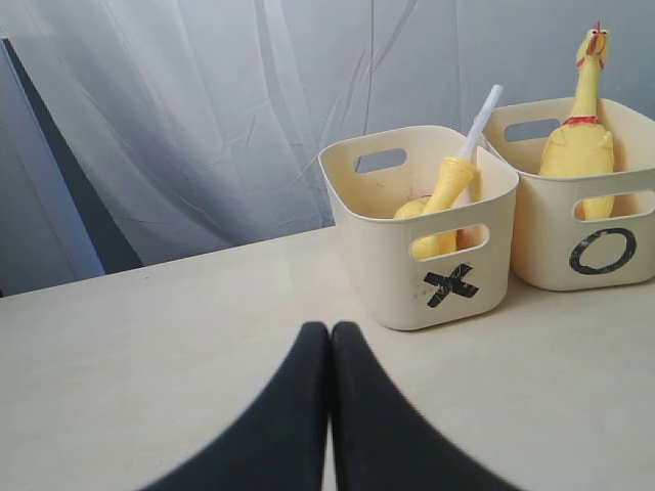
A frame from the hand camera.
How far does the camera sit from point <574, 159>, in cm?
57.2 centimetres
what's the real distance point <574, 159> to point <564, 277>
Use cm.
13.4 centimetres
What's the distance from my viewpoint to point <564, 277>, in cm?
56.0 centimetres
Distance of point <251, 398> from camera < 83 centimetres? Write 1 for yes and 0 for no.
1
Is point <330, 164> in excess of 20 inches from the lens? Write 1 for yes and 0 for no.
1
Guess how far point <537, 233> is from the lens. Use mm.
556 millimetres
